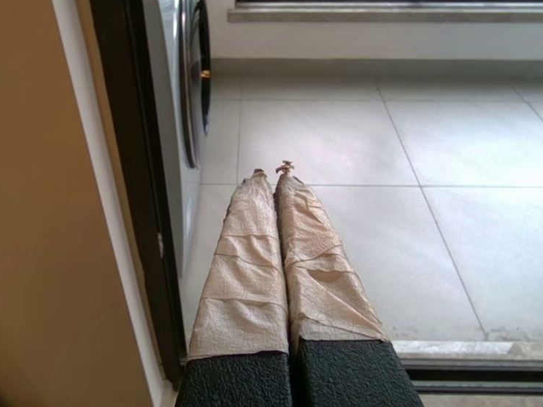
* **farther target (the washing machine at (183, 63), point (495, 109)):** point (495, 109)
* **viewer distance to point (412, 293) (feet):** 4
* **point (528, 92) depth value (feet):** 7
